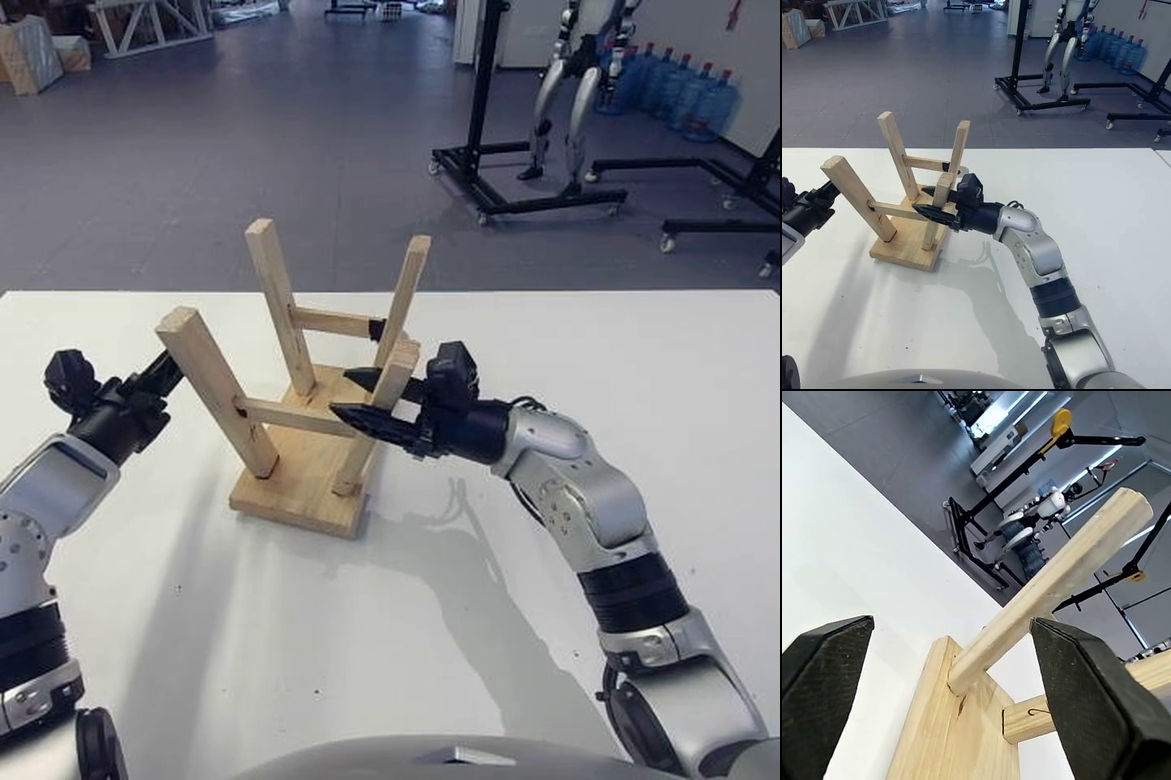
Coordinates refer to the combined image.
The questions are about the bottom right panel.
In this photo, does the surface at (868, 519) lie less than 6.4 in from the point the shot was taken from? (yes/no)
no
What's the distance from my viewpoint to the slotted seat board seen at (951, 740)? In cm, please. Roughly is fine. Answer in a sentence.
Measured from the camera, the slotted seat board seen at (951, 740) is 21 cm away.
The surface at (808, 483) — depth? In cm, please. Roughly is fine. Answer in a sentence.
The camera sees the surface at (808, 483) at a depth of 27 cm.
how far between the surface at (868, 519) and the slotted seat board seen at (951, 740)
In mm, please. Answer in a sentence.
The 3D distance between the surface at (868, 519) and the slotted seat board seen at (951, 740) comes to 284 mm.
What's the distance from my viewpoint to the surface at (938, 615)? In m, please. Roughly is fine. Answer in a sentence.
From the viewpoint of this photo, the surface at (938, 615) is 0.34 m away.
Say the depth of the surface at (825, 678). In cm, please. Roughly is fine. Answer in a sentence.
From the viewpoint of this photo, the surface at (825, 678) is 6 cm away.
